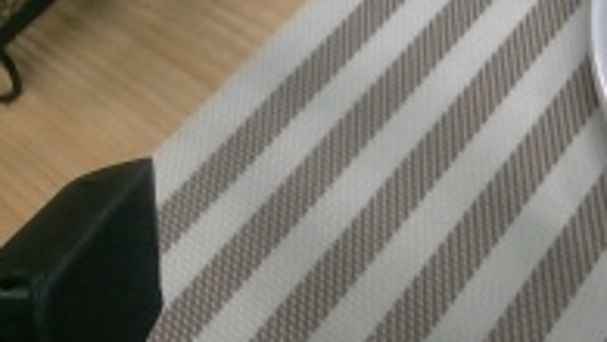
Between the point at (580, 76) and the point at (7, 272), what's closest to the camera?
The point at (7, 272).
Between the point at (238, 293) and the point at (35, 110), what's closest to the camera?
The point at (238, 293).
Between the point at (378, 138) and the point at (191, 1), what's closest to the camera?
The point at (378, 138).
Is the point at (558, 63) less than 10 cm away from where the picture was taken? True or false?
False.
Not the pixel distance, the real one: how far is the point at (7, 272) from the point at (238, 293)?
10.9 cm.
